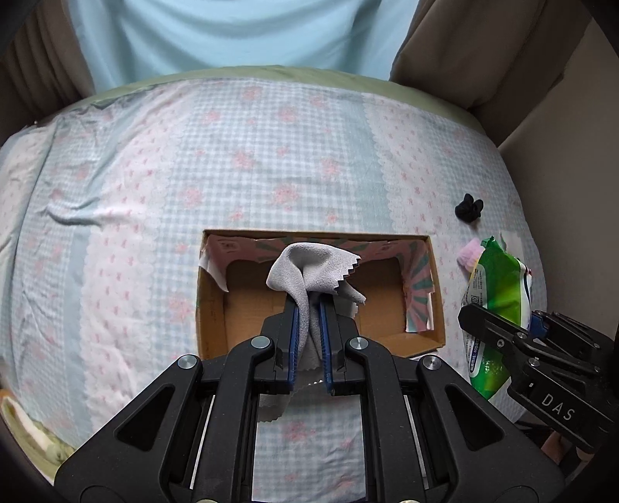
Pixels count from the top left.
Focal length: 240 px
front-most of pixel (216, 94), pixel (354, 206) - Pixel (354, 206).
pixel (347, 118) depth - 59 centimetres.
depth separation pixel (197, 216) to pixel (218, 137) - 8 centimetres.
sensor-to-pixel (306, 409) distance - 31 centimetres.
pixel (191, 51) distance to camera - 58 centimetres.
